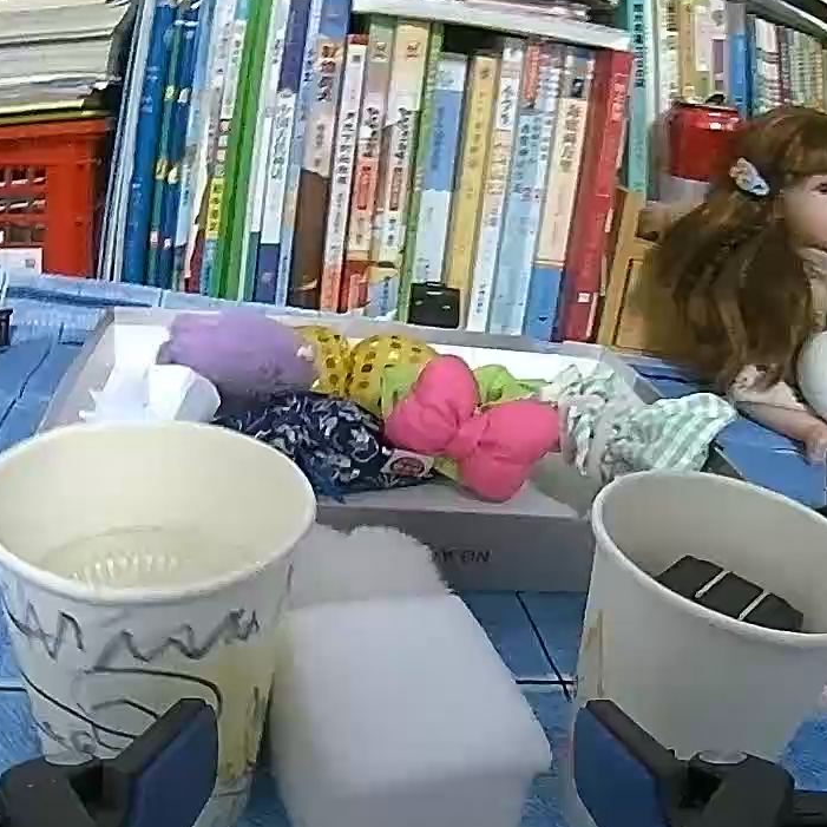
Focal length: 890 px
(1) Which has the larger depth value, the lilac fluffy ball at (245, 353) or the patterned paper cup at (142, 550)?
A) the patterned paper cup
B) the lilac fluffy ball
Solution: B
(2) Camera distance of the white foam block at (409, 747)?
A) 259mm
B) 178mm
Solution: B
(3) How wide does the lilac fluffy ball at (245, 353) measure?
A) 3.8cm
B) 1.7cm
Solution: A
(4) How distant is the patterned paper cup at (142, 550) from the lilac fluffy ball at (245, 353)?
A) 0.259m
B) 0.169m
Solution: B
